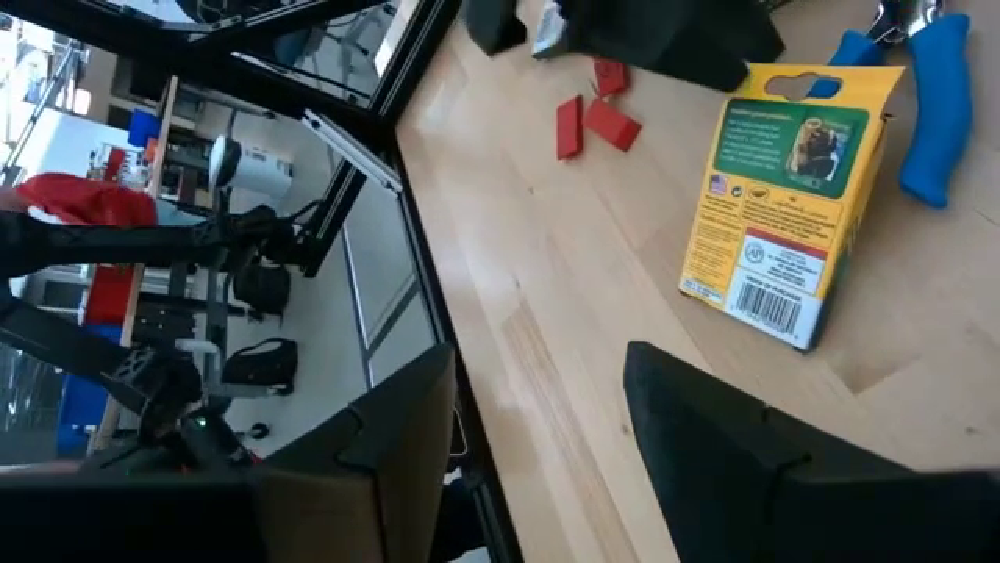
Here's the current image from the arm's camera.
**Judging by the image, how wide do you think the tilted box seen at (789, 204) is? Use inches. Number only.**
2.8

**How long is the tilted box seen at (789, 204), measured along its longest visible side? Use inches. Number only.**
4.5

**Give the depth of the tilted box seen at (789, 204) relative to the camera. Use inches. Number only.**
8.5

